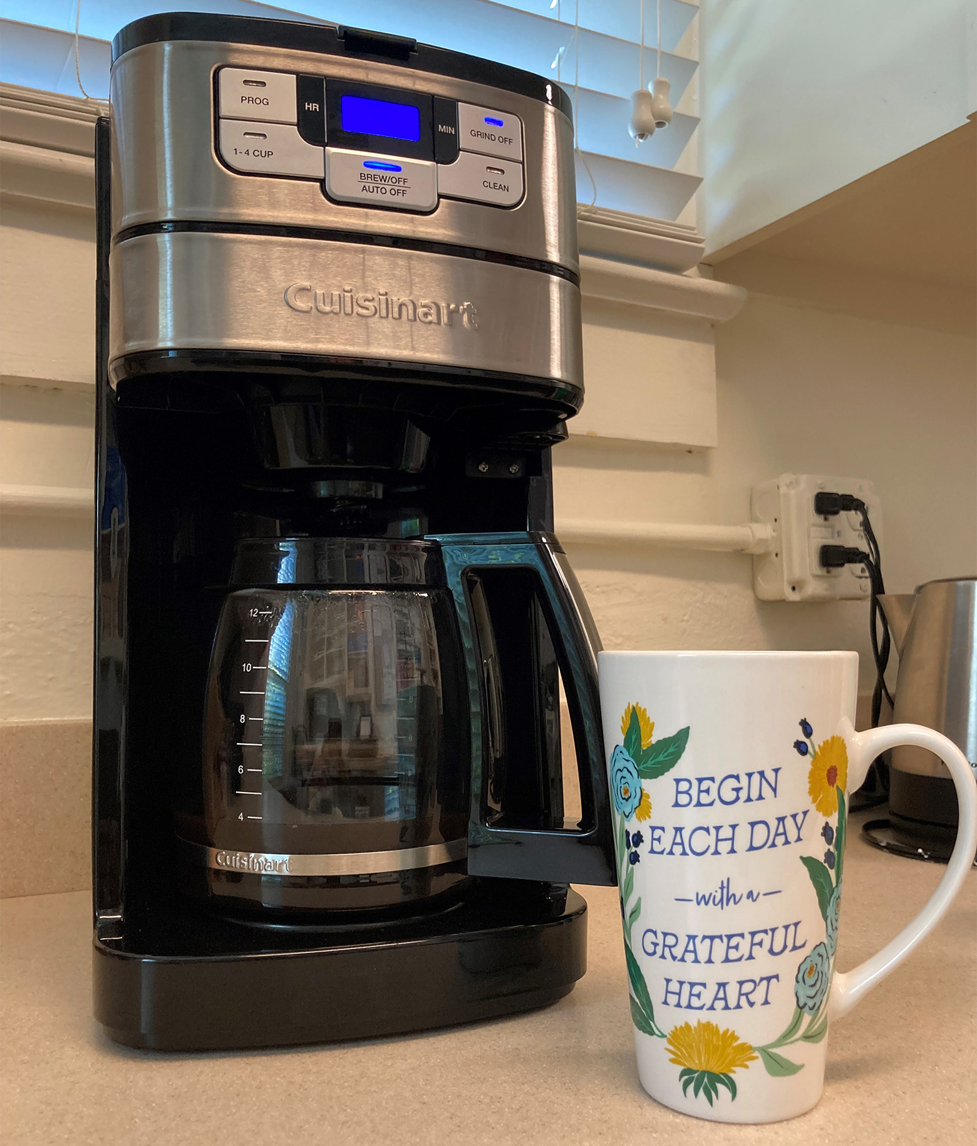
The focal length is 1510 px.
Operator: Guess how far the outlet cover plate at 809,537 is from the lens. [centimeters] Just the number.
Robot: 107.7
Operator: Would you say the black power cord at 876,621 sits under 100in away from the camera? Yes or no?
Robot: Yes
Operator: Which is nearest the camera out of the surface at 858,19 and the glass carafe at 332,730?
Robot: glass carafe at 332,730
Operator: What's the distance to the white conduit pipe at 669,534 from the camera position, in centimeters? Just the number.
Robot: 103.9
